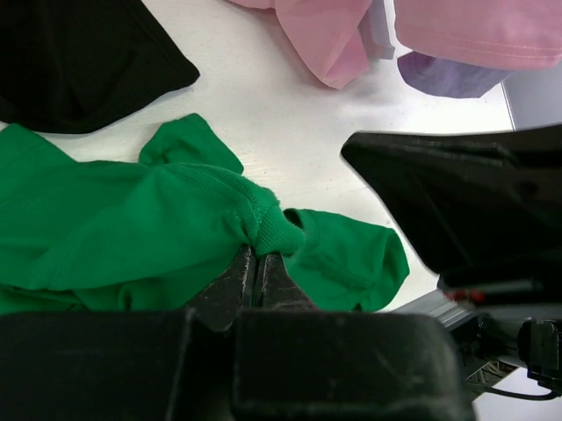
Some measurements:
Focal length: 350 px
Query: distance camera the point at <371, 117>
1. 226 millimeters
2. 449 millimeters
Result: 2
Query: What's the spatial distance between the point at <479, 149> and the point at <69, 263>?
1. 222 millimeters
2. 112 millimeters
Result: 1
Query: From this vantage point, how far off is the point at <345, 187>?
1. 417 millimeters
2. 759 millimeters
3. 229 millimeters
Result: 1
Query: Find the depth of the point at <248, 65>.
1. 3136 millimeters
2. 764 millimeters
3. 1548 millimeters
4. 377 millimeters
Result: 4
Query: How far off is the point at <69, 263> from whoever took this picture?
1. 140 millimeters
2. 202 millimeters
Result: 2
Query: Say the depth of the point at <122, 169>.
1. 272 millimeters
2. 97 millimeters
3. 162 millimeters
4. 456 millimeters
Result: 1
Query: depth from camera for the point at <388, 146>
1. 158 millimeters
2. 299 millimeters
Result: 1
Query: What's the depth of the point at <479, 149> in this frame?
1. 23 millimeters
2. 43 millimeters
3. 143 millimeters
4. 78 millimeters
Result: 3
